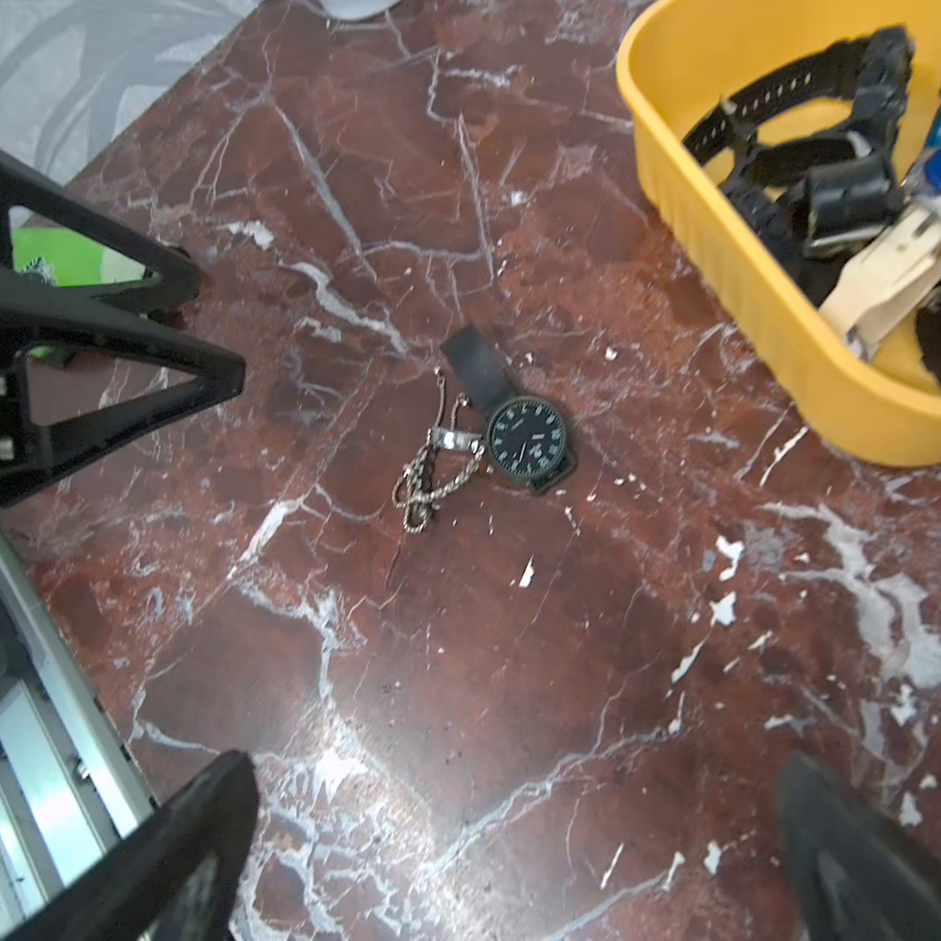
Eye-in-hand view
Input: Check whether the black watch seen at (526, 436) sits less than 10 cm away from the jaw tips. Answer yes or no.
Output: No
